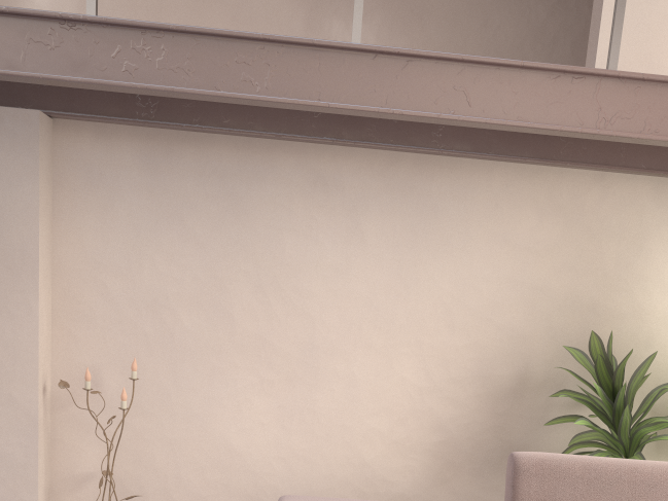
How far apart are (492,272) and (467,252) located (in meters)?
0.13

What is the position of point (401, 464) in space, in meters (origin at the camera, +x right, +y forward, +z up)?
(0.30, 4.05, -0.92)

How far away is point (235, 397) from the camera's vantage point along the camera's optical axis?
4.05 metres

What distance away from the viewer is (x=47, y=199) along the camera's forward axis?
4.01m

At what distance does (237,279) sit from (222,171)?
0.43m

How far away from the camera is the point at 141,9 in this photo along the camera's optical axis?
5958 mm

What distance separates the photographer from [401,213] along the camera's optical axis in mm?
4105

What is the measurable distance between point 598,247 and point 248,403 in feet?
5.37

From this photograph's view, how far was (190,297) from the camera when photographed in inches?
160

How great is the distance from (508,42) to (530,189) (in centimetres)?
210

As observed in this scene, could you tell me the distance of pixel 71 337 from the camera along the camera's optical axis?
4.05 m

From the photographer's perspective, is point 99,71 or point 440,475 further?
point 440,475

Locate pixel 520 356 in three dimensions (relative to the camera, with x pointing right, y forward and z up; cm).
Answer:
(81, 408, -44)

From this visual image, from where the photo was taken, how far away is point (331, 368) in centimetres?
406

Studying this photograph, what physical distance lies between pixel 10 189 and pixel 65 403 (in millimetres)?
875

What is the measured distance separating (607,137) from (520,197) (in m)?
0.73

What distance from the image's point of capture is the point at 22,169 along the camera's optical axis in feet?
12.8

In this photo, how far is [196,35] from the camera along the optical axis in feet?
11.2

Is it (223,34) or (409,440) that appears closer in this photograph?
(223,34)

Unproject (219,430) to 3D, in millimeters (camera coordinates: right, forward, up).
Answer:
(-502, 4040, -761)
